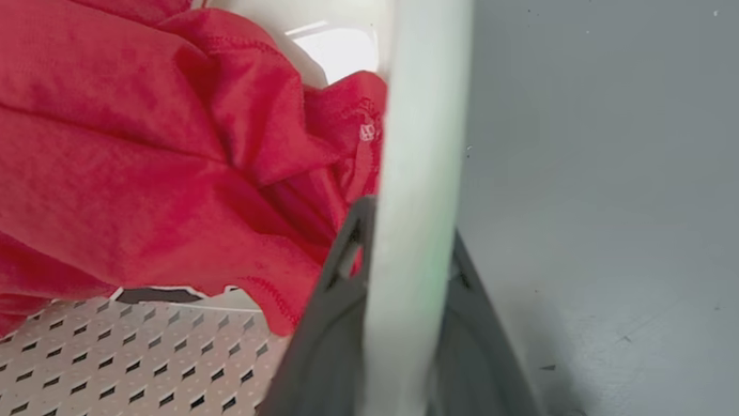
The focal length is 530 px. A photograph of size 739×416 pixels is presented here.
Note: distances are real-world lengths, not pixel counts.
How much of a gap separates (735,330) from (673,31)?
0.24 metres

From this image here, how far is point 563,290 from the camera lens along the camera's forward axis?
0.44m

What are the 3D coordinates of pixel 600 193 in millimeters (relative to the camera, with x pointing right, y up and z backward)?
(184, 12, -417)

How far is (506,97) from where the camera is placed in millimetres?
421

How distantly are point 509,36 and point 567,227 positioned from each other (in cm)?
16.0

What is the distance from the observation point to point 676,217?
407 mm

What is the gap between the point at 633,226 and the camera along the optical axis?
1.363 feet

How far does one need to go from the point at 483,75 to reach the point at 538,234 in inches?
5.43

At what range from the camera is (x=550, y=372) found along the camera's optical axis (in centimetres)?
45.1

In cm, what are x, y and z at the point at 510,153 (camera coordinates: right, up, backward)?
(11.5, 4.5, -42.8)

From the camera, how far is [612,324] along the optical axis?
432 mm

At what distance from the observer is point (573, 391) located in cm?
44.9

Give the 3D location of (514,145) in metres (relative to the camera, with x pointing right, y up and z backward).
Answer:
(0.118, 0.051, -0.426)

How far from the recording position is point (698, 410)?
42.8cm

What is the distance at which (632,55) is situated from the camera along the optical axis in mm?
393
